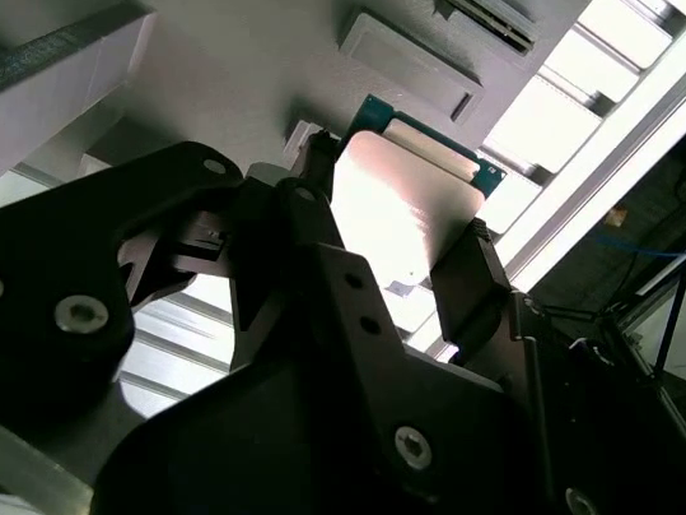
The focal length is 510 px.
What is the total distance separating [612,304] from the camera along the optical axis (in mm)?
1242

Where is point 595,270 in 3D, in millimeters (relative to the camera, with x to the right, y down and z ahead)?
(641, 34, 1272)

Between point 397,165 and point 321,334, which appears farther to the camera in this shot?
point 397,165

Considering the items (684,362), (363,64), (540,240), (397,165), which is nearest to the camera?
(397,165)

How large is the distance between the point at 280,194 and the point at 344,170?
3.1 cm

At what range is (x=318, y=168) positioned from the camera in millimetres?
135

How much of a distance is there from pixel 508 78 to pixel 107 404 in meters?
0.188

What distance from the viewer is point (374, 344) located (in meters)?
0.079

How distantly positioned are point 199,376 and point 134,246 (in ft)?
0.769

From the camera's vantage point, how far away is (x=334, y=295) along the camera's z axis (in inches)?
3.33

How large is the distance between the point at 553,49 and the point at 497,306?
0.121 metres

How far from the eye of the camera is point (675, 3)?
18.8 centimetres

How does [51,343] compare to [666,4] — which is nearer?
[51,343]

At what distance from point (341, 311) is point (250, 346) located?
0.028 meters

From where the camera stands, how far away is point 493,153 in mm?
226

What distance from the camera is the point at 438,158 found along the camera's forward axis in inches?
5.70

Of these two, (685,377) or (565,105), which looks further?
(685,377)

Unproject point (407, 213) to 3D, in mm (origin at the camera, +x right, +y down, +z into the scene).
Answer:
(19, -13, 148)

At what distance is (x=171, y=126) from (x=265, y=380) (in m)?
0.172

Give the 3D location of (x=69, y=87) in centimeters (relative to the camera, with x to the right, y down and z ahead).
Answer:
(-8.2, -5.1, 14.8)

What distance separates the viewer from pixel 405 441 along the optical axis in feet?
0.221

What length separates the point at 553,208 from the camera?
0.242 m

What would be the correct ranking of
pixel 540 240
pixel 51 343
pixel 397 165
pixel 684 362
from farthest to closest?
pixel 684 362
pixel 540 240
pixel 397 165
pixel 51 343
